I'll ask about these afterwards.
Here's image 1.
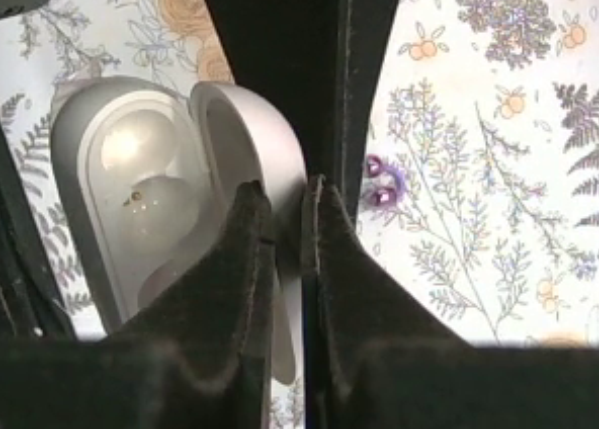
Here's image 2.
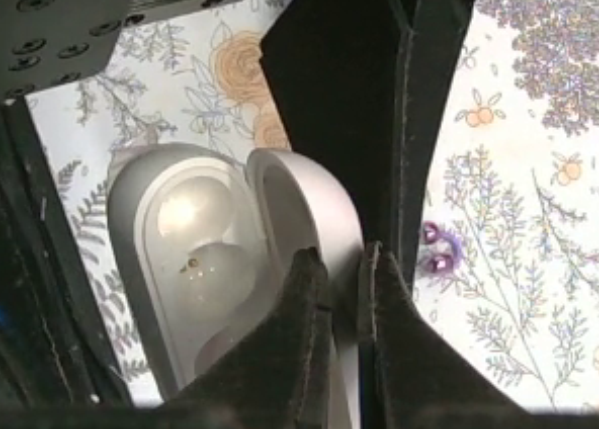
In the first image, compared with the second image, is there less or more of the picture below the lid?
more
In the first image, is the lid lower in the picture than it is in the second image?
no
